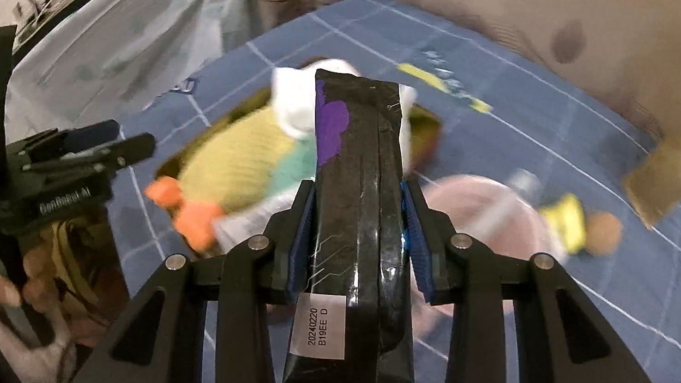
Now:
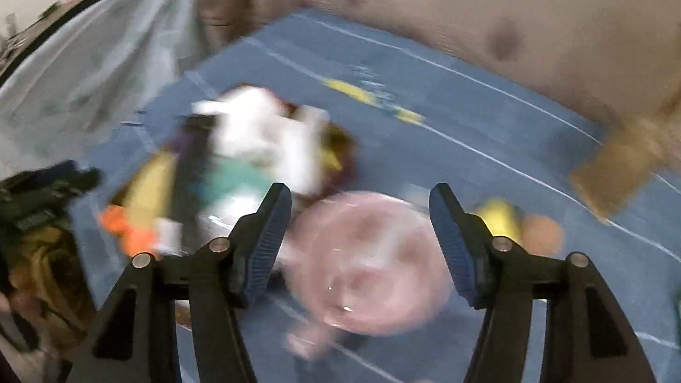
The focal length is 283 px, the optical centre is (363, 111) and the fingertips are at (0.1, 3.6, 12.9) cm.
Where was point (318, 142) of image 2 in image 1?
[407, 119]
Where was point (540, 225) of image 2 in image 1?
[603, 224]
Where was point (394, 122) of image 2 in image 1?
[464, 110]
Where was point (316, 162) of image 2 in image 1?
[406, 139]
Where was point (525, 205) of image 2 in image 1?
[588, 204]
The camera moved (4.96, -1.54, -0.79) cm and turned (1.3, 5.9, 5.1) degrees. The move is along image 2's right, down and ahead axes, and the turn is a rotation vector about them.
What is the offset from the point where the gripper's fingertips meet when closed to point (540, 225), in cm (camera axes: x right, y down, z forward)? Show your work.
Same point in image 1: (603, 224)
Lens distortion: too large to triangulate
Depth by eye ≈ 20.4 cm
Right of the camera ≈ 16.0 cm
Down from the camera ≈ 10.3 cm
From the fingertips = (right, down, depth) − fingertips = (16.0, 10.3, 20.4) − (0.1, 3.6, 12.9) = (15.9, 6.7, 7.5) cm
Is that point where the fingertips would close? no
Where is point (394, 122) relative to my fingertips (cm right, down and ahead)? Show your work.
Same point in image 1: (464, 110)
Lens distortion: too large to triangulate
Depth by eye ≈ 33.5 cm
Right of the camera = (x − centre x) × depth ÷ focal length = (394 − 363) × 33.5 ÷ 283 = 3.7 cm
Down from the camera = (y − centre y) × depth ÷ focal length = (122 − 111) × 33.5 ÷ 283 = 1.3 cm
From the fingertips = (right, down, depth) − fingertips = (3.7, 1.3, 33.5) − (0.1, 3.6, 12.9) = (3.6, -2.3, 20.6) cm
Is that point where the fingertips would close? no
